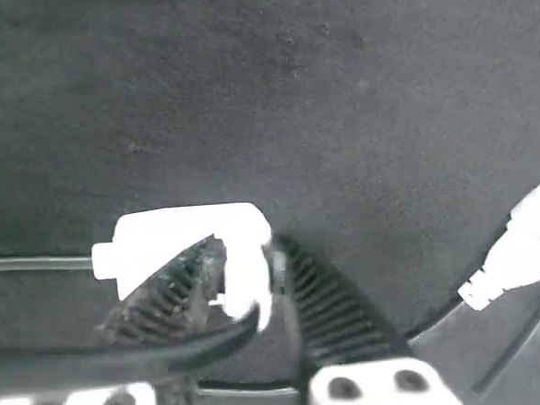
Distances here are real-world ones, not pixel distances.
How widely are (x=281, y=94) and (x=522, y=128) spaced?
8.8 cm

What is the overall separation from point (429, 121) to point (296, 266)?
0.229 feet

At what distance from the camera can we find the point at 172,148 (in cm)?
13.2

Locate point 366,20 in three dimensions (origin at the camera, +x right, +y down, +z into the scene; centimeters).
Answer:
(2.9, -5.6, 12.8)

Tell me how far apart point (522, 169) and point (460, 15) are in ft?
0.203

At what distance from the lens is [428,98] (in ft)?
0.458

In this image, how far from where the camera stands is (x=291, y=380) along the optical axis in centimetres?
17.2

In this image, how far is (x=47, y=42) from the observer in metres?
0.116

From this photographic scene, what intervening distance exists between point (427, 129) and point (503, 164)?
0.034 meters

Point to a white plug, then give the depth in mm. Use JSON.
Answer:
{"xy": [180, 227], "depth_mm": 139}

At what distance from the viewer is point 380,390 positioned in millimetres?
76

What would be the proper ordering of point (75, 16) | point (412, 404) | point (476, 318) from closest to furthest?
point (412, 404) < point (75, 16) < point (476, 318)

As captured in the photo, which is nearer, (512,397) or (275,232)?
(275,232)

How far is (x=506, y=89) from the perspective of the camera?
143 millimetres

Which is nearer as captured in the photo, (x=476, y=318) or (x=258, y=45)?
(x=258, y=45)

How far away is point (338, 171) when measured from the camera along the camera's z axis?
5.65 inches

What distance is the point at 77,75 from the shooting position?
4.72 inches

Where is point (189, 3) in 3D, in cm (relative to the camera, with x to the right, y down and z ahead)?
(-2.3, -5.7, 11.8)
